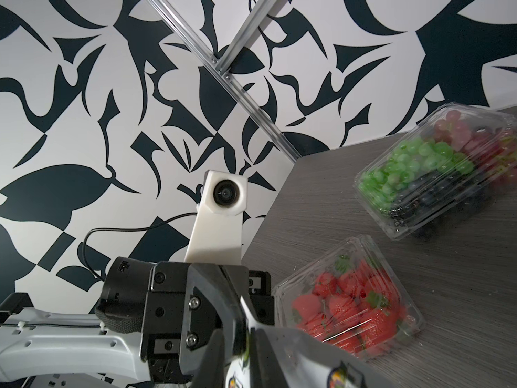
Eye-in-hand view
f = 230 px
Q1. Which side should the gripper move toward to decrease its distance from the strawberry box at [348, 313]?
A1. right

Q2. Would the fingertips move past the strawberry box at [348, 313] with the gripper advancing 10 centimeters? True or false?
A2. false

